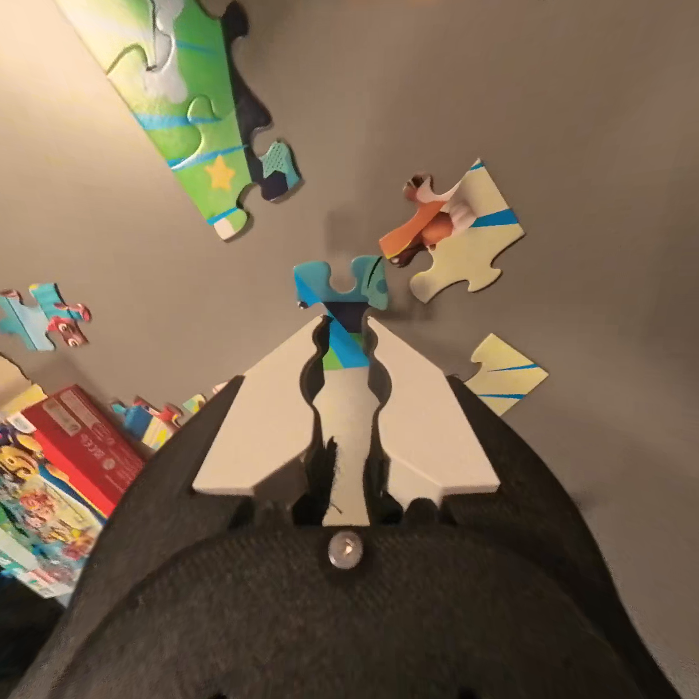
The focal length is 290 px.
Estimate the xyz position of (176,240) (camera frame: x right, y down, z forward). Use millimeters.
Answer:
(-104, -65, 176)

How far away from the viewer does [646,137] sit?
12.6 centimetres

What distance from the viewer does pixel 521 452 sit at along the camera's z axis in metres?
0.07

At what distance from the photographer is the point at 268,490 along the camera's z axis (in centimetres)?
6.4

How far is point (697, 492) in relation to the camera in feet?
0.63

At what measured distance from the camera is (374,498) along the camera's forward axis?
23.8cm

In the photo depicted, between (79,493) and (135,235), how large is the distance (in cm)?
20.6

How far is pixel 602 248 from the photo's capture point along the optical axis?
0.14 meters

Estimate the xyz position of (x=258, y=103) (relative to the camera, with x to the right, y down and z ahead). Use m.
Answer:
(-0.044, -0.119, 0.141)

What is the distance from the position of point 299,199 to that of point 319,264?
4.2cm

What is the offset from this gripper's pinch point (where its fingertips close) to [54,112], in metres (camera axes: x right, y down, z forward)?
(-0.157, -0.111, 0.004)

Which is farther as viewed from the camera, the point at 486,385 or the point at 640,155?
the point at 486,385

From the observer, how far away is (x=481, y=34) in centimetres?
12.0

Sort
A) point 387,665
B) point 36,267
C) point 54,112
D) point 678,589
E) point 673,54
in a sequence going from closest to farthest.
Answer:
point 387,665 < point 673,54 < point 54,112 < point 36,267 < point 678,589

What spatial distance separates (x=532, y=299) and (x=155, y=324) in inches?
9.37

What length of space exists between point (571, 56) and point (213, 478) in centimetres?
19.8

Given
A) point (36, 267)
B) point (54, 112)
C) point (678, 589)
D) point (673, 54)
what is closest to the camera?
point (673, 54)

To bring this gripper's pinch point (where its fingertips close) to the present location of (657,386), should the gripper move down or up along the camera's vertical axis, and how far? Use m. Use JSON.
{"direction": "down", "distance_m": 0.036}

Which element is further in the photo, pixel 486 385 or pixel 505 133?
pixel 486 385

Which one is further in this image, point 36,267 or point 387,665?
point 36,267

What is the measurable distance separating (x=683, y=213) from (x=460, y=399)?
0.493 feet

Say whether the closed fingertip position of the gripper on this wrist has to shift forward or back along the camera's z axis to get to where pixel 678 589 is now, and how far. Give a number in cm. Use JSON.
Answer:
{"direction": "forward", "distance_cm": 7.8}

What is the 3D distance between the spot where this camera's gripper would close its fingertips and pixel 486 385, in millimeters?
99

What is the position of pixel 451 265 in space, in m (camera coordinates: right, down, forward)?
(0.055, -0.046, 0.158)

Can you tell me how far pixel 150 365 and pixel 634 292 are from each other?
304 millimetres

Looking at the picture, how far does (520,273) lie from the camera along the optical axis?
15.5 centimetres

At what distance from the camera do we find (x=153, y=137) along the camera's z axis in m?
0.15
